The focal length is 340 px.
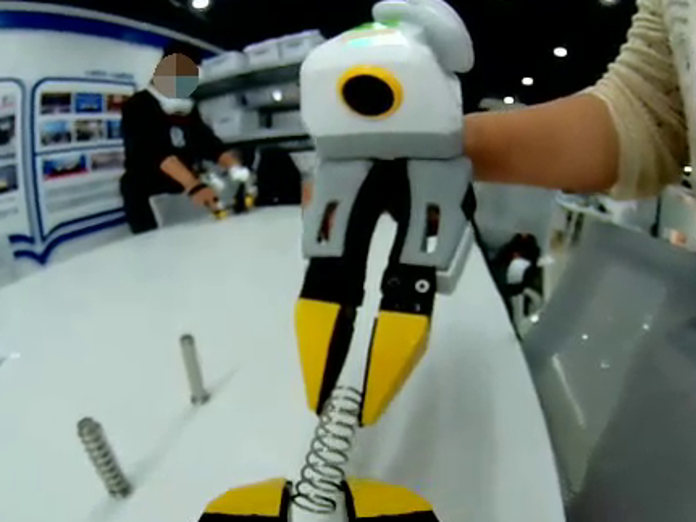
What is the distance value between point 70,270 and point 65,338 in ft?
1.681

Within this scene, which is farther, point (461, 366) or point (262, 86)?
point (262, 86)

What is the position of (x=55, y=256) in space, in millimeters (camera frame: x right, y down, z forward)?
(-1852, -123, 1620)

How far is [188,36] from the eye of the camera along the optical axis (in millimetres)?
2557

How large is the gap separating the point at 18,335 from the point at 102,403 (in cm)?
30.5

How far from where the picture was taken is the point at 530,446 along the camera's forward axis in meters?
0.191

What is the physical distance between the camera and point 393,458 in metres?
0.191

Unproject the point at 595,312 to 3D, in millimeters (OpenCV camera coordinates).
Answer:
(241, 37, 268)

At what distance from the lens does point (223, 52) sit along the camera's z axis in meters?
3.147

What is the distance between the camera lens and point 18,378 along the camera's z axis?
22.9 centimetres

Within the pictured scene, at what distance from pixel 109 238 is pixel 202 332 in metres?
2.322

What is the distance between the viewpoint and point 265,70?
2.245 meters

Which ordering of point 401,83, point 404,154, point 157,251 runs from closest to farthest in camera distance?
point 401,83 < point 404,154 < point 157,251

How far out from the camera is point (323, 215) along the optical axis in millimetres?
167

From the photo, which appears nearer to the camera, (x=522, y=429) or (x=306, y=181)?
(x=522, y=429)

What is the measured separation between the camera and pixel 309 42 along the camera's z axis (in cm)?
214.9

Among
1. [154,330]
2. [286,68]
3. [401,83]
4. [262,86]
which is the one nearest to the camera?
[401,83]

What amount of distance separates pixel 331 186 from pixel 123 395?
24.8 cm

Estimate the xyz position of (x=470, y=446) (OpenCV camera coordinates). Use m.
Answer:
(0.087, 0.121, 0.198)

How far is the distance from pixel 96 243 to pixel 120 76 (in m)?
1.320

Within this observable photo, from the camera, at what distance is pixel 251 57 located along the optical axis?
90.92 inches

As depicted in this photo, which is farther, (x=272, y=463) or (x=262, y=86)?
(x=262, y=86)

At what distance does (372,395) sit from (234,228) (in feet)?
3.460
